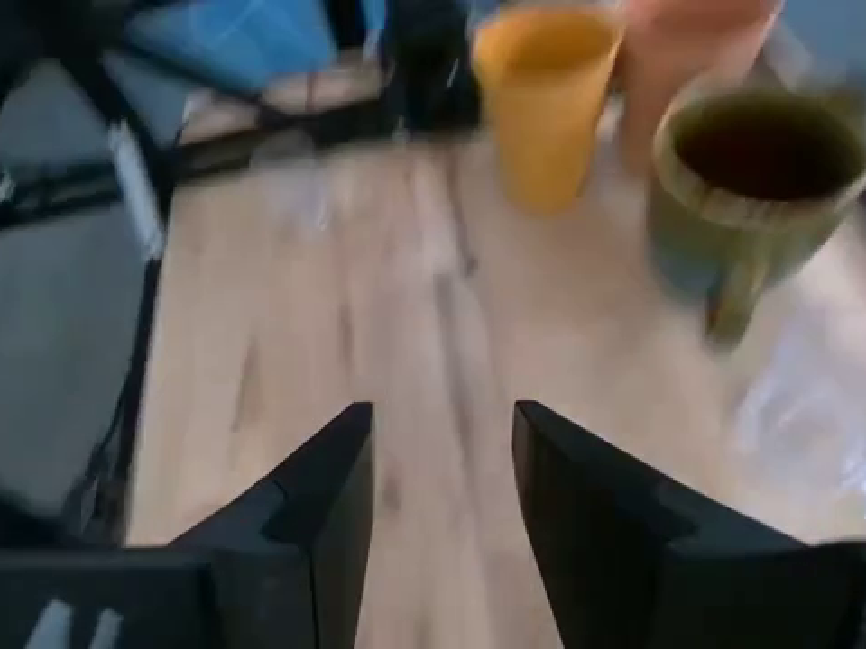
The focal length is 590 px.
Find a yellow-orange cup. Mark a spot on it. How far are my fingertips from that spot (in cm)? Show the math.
Where the fingertips would meet: pixel (454, 424), depth: about 10.9 cm
Yellow-orange cup: pixel (542, 45), depth: about 36.9 cm
Ahead = object depth - fingertip depth = 36.9 - 10.9 = 26.0 cm
Right of the fingertips: about 8.1 cm
Down from the fingertips: about -19.6 cm
Straight-line distance = sqrt(ahead^2 + right^2 + down^2) = sqrt(26.0^2 + 8.1^2 + (-19.6)^2) = 33.6 cm
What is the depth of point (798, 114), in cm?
30.9
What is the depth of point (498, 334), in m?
0.40
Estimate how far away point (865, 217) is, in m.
0.47
